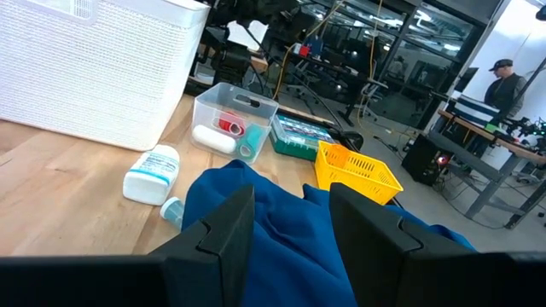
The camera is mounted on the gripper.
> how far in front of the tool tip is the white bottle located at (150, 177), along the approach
Approximately 187 mm.
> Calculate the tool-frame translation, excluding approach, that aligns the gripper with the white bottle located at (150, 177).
Left: 146 mm, down: 80 mm.
